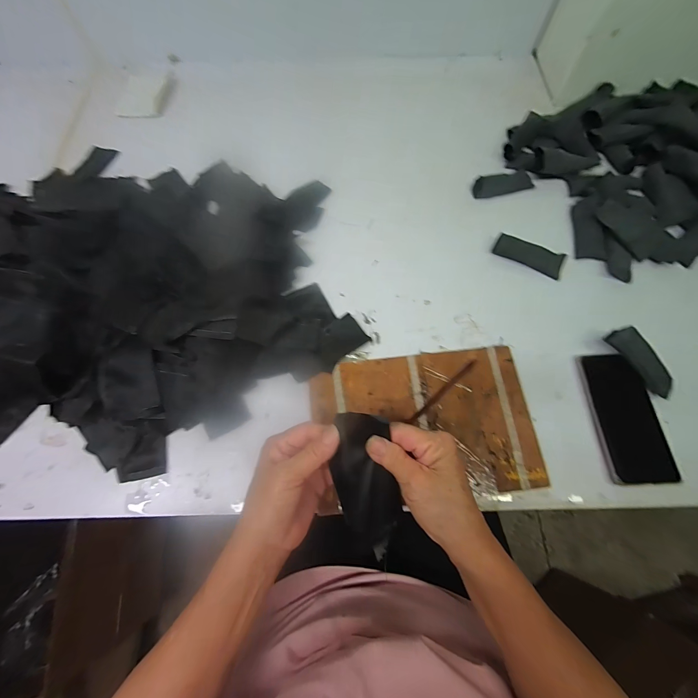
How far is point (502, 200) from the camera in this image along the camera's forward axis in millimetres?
503

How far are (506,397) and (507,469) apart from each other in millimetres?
87

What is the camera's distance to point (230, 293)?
1.311 ft

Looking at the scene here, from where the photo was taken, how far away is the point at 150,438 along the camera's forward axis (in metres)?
0.372

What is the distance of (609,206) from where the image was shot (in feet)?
1.519

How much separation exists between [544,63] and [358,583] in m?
0.974

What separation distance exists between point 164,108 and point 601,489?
949 millimetres

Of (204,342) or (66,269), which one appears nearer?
(204,342)

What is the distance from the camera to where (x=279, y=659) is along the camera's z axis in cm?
27.3

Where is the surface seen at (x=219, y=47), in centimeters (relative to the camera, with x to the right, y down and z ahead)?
(-28.3, -65.7, 66.7)

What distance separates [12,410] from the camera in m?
0.384

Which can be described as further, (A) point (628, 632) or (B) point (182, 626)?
(A) point (628, 632)

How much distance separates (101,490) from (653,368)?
2.296ft

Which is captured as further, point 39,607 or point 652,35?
point 39,607

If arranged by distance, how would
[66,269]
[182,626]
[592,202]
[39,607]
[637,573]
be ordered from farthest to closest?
[637,573] → [39,607] → [592,202] → [66,269] → [182,626]

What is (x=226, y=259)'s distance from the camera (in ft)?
1.334

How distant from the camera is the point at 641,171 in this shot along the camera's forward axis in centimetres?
51.7

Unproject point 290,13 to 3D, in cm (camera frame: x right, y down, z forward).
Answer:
(-12.6, -72.4, 66.0)

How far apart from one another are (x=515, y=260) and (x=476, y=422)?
0.262m

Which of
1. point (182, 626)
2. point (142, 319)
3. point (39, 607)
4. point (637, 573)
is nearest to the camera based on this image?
point (182, 626)

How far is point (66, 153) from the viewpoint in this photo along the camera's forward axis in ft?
1.845

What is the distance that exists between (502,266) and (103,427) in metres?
0.587

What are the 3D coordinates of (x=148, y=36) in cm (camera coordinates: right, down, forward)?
(-40.7, -63.4, 62.2)
